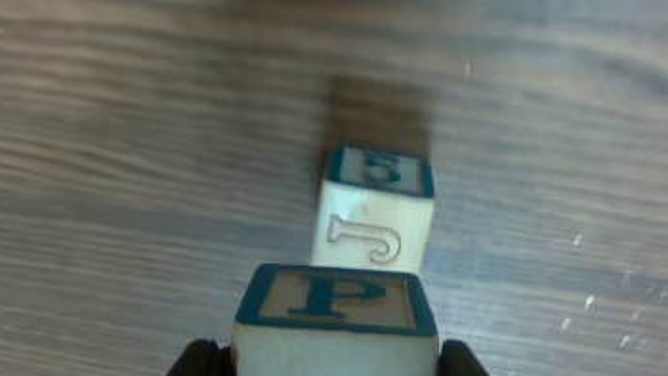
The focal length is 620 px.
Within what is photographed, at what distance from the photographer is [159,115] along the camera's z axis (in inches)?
7.46

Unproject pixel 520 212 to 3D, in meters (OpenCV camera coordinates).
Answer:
(0.057, 0.007, 0.194)

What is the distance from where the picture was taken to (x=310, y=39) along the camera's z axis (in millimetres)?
176

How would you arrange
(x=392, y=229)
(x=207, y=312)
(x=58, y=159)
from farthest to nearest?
(x=207, y=312), (x=58, y=159), (x=392, y=229)

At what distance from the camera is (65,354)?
233 mm

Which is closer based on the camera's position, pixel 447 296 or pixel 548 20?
pixel 548 20

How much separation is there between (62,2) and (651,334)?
0.213 m

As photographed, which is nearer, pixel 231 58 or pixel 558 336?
pixel 231 58

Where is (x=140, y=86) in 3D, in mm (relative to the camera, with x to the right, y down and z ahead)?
(-59, -31, 186)

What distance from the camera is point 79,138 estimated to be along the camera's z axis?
0.640ft

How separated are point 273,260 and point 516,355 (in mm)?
89

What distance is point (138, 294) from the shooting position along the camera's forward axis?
21.9cm

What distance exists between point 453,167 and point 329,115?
41 mm

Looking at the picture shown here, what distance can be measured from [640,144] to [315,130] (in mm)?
94

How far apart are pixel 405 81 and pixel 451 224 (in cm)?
4.9

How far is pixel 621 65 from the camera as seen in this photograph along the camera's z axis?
6.81 inches

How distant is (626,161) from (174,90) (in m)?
0.136

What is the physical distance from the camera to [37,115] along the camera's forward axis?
19.3 centimetres

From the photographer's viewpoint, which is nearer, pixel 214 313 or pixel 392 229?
pixel 392 229

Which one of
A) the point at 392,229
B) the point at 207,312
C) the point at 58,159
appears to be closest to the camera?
the point at 392,229

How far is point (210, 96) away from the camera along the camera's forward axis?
0.186m

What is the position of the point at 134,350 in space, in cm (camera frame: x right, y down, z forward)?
(-7.4, 6.0, 22.9)

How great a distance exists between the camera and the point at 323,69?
180 millimetres
